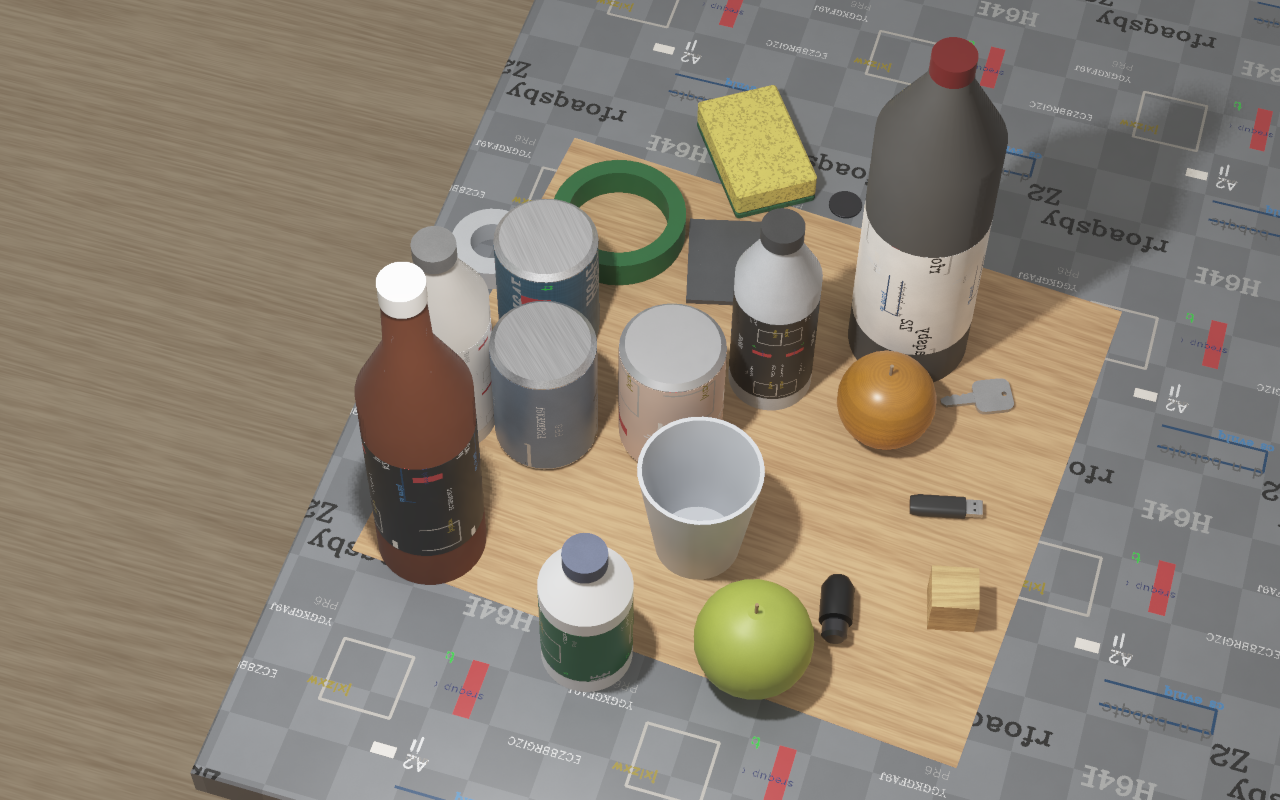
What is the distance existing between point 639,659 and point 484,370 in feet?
0.743

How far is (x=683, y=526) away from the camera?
163.8 cm

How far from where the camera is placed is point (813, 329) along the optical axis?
1.737 meters

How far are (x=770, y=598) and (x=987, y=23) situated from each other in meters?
0.609

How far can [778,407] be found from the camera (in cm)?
179.3

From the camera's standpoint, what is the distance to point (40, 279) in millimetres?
2798

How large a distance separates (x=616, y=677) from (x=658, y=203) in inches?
16.01

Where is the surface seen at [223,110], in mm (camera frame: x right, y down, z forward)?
(-494, -343, 2937)

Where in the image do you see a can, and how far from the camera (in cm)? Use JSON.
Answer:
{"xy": [668, 371], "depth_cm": 168.1}

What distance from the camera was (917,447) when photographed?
70.03 inches

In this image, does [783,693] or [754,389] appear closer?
[783,693]

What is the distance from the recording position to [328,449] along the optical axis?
2674 millimetres

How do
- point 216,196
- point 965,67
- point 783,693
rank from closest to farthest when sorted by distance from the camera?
point 965,67, point 783,693, point 216,196

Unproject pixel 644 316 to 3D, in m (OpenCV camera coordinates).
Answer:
(0.003, -0.057, 1.706)

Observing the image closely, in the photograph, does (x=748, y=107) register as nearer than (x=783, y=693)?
No

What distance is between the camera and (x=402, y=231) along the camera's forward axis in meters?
2.839

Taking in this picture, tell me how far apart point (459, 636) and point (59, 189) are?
1.361 metres

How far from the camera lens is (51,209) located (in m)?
2.853
